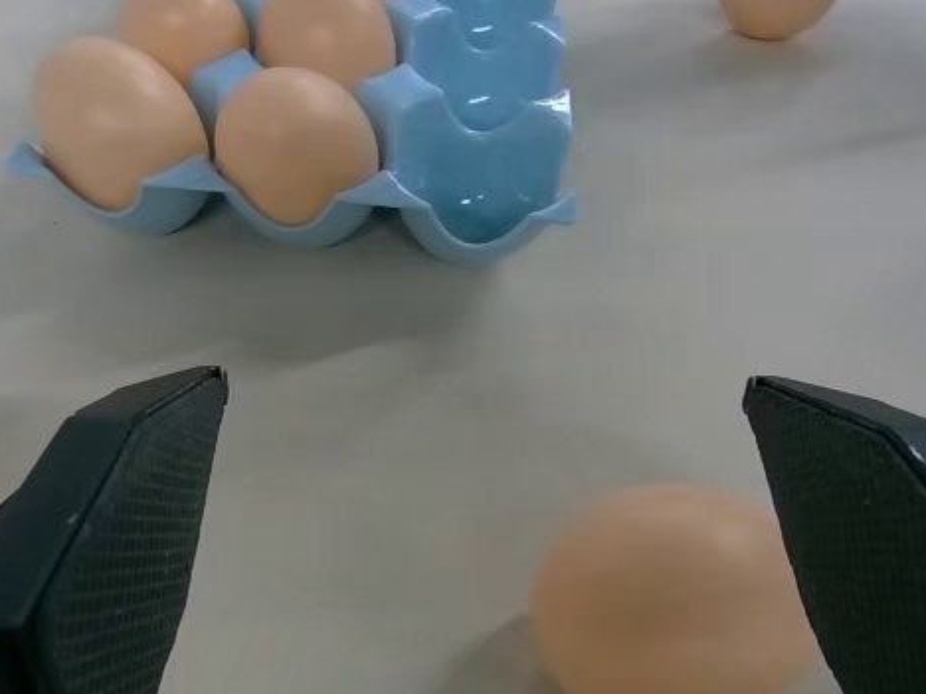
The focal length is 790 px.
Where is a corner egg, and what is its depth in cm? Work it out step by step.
Pixel: (295, 139)
Endpoints: (247, 81), (333, 195)
Size in the image = √((333 - 247)² + (195 - 81)²) = 143 px
True size ≈ 3.3 cm
Distance = focal length × true size / size in the image = 790 × 3.3 / 143 = 18.2 cm
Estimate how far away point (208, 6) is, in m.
0.203
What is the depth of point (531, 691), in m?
0.133
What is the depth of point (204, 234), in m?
0.229
